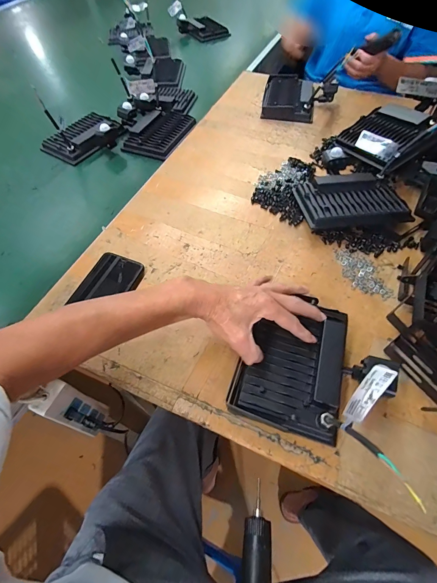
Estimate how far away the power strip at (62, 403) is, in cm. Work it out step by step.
Edge pixels: (37, 399), (101, 431)
Real span ~ 13.4 cm
Apparent span = sqrt((101 - 37)**2 + (431 - 399)**2) = 72 px
Focal length ~ 300 px
Depth = focal length * real span / apparent span = 300 * 13.4 / 72 = 55.8 cm
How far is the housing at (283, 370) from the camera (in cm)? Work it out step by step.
Edge pixels: (326, 308), (327, 445)
Real span ~ 18.1 cm
Apparent span = sqrt((327 - 326)**2 + (445 - 308)**2) = 137 px
Depth = focal length * real span / apparent span = 300 * 18.1 / 137 = 39.6 cm
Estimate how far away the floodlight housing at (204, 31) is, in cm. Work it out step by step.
Edge pixels: (179, 32), (227, 28)
Real span ~ 19.1 cm
Apparent span = sqrt((227 - 179)**2 + (32 - 28)**2) = 48 px
Depth = focal length * real span / apparent span = 300 * 19.1 / 48 = 119.4 cm
